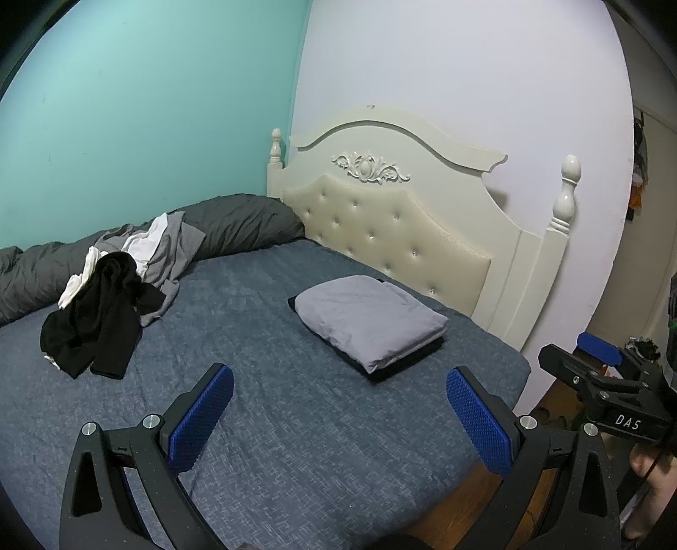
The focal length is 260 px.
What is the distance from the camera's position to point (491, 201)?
0.621 meters

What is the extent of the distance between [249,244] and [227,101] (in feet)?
2.805

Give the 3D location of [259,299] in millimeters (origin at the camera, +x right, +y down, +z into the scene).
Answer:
(-260, 53, 806)

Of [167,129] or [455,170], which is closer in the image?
[455,170]

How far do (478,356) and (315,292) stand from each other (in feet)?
1.607

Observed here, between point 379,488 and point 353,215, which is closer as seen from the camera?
point 379,488

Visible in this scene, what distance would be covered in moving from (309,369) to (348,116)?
93.7 cm

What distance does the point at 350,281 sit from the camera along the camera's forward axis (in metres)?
0.762

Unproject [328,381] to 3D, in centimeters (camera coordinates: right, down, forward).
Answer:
(-2.6, 21.9, 54.5)

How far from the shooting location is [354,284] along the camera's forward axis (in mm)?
752

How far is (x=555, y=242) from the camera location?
0.494 meters

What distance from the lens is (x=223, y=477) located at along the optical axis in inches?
12.09

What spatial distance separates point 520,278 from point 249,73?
162.8cm

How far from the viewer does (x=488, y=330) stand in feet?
2.358

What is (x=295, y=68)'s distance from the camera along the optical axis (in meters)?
1.186

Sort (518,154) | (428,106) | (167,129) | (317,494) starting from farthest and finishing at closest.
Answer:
(167,129) → (428,106) → (518,154) → (317,494)

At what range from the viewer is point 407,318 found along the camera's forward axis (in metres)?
0.598

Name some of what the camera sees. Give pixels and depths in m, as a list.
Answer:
- cream tufted headboard (393,228): 0.887 m
- bed (275,423): 0.433 m
- dark grey rolled duvet (237,222): 1.049 m
- folded grey garment (370,319): 0.600 m
